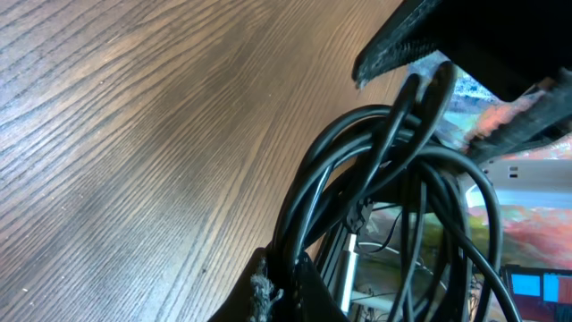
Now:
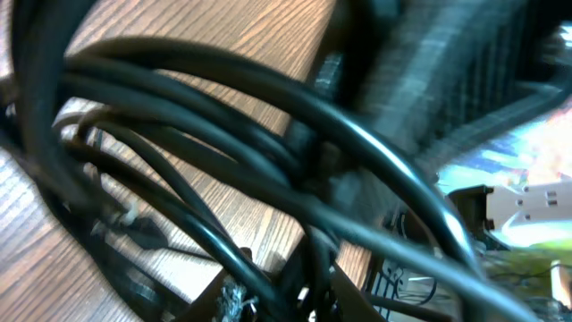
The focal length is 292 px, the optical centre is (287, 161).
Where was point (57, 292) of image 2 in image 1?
[27, 191]
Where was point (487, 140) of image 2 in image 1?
moved
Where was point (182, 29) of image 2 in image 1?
out of view
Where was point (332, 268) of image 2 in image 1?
on the gripper
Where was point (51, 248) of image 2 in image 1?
[20, 138]
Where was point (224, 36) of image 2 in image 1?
out of view
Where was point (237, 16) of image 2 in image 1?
out of view
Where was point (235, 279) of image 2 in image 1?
on the gripper
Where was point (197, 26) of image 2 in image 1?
out of view
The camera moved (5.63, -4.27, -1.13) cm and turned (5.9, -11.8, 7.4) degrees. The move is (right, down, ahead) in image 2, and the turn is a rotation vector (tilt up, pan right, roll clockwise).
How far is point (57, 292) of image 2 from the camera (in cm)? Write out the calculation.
Match in image 1: (27, 191)
Lens distortion: small
Corrected for the turn = (27, 191) rotated by (-5.9, 11.8, -7.4) degrees = (122, 241)
Shift in x = 122 - 57 = 65 px
Pixels from centre = 122 - 287 = -165 px
Depth = (focal length * move right - pixels from centre * move ahead) / shift = (292 * 5.63 - (-165) * (-1.13)) / 65 = (1643.96 - 186.45) / 65 = 1457.51 / 65 = 22.4 cm
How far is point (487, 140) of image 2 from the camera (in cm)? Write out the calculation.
Match in image 1: it moved, so can't triangulate
Depth ~ 6.5 cm
